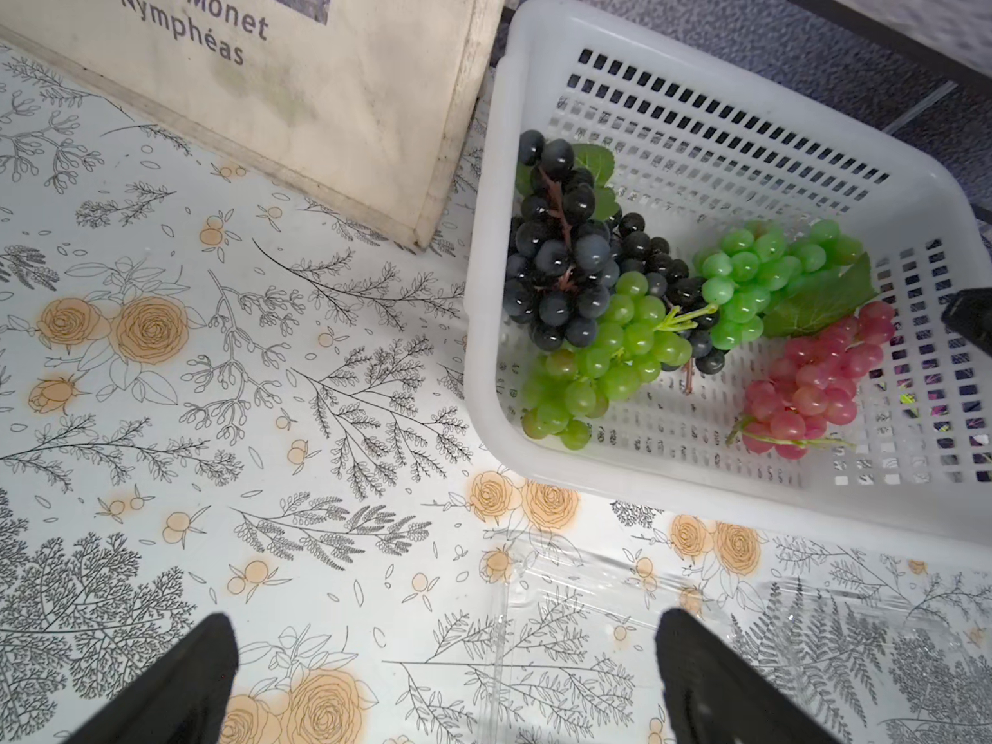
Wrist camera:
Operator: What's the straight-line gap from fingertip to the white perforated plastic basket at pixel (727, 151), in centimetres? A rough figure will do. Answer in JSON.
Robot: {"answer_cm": 36}
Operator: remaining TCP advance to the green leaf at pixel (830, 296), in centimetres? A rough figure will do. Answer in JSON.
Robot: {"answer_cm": 24}
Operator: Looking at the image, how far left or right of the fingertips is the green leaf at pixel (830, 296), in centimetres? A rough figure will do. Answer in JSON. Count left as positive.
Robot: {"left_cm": -28}
